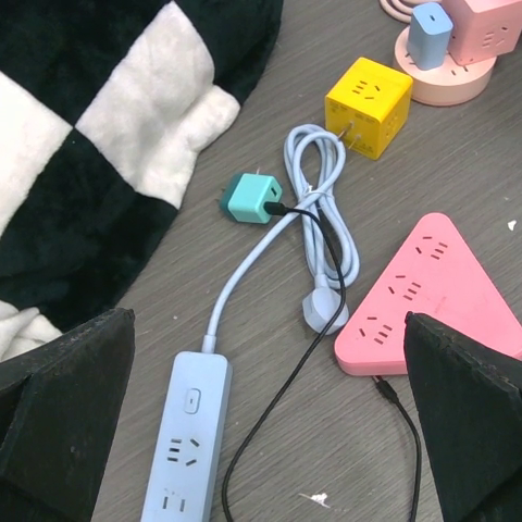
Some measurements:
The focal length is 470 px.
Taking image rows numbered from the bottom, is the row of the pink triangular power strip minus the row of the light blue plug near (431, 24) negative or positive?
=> negative
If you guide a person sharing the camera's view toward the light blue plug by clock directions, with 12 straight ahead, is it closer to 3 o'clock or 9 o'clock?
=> 3 o'clock
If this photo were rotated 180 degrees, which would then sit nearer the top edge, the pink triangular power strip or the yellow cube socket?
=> the pink triangular power strip
